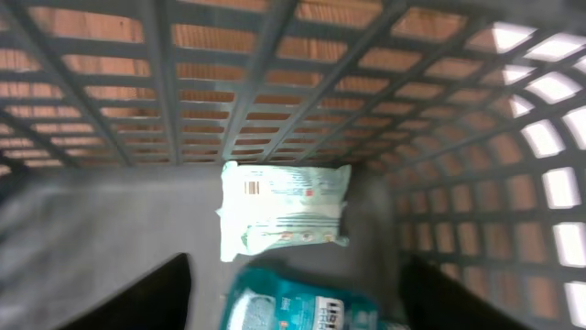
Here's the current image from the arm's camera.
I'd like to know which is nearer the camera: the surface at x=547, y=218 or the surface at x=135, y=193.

The surface at x=547, y=218

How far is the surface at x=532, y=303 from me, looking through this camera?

0.198 metres

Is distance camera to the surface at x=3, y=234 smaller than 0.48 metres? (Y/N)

Y

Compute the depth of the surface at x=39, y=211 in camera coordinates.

0.223 metres

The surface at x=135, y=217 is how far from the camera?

0.244 metres

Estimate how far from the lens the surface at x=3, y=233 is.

0.214 metres

